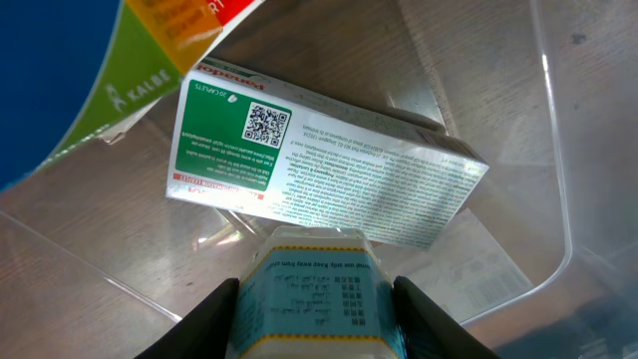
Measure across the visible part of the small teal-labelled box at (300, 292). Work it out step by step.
True span ~ 4.0 cm
Edges: (238, 292), (391, 292)
Apparent span = 391 - 238 = 153 px
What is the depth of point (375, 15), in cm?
12.8
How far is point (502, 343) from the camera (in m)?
0.283
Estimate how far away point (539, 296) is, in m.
0.251
